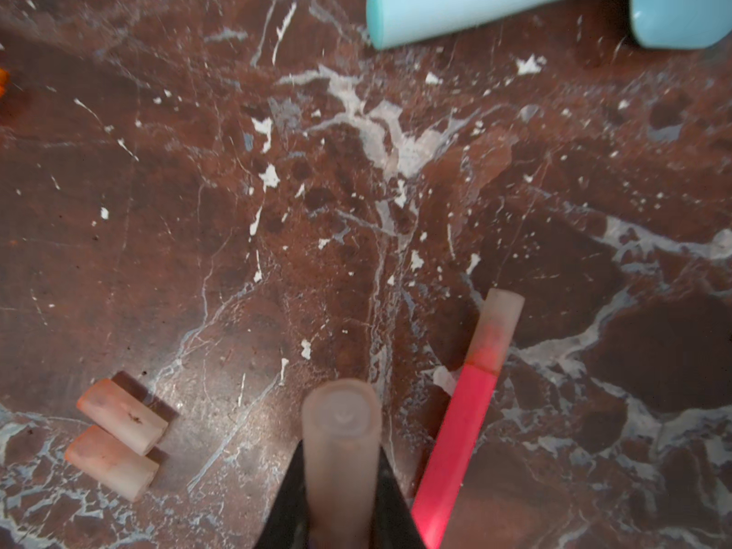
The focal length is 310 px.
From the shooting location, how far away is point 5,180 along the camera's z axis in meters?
0.136

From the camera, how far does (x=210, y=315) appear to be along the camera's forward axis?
143 millimetres

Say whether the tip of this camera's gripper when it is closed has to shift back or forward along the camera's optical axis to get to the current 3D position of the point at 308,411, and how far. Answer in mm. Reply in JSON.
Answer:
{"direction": "back", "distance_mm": 32}

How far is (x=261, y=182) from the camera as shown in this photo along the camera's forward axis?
15.0cm

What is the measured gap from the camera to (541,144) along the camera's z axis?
167mm

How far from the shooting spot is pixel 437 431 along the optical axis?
0.153m

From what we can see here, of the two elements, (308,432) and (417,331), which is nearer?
(308,432)

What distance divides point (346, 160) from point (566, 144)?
0.367ft

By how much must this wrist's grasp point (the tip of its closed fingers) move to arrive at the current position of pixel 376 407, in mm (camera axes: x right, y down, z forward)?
(13, -26, -31)

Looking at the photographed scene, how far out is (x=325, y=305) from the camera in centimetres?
15.0

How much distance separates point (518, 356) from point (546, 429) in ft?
0.116

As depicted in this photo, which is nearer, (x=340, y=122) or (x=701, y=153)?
(x=340, y=122)

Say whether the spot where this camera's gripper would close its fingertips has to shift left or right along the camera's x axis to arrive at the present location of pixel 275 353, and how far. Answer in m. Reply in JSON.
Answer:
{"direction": "left", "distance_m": 0.033}

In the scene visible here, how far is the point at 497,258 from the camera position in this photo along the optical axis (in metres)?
0.161

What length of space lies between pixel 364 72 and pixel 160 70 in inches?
4.07

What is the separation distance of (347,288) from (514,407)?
0.098 meters

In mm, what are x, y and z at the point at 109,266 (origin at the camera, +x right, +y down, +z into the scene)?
(-126, -3, 139)

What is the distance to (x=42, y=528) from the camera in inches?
5.08

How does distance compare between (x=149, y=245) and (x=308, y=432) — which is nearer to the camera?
(x=308, y=432)

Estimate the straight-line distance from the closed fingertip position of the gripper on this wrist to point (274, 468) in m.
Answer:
0.069

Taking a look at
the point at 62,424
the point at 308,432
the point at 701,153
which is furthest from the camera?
the point at 701,153

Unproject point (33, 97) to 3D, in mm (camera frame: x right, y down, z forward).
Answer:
(-168, -84, 139)

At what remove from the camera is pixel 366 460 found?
0.063 metres

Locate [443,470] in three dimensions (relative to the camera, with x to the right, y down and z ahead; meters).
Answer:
(0.033, 0.081, 0.140)

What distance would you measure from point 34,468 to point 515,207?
10.31 inches

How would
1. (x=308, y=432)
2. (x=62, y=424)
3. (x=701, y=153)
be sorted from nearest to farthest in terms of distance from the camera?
1. (x=308, y=432)
2. (x=62, y=424)
3. (x=701, y=153)

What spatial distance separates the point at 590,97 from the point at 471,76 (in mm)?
62
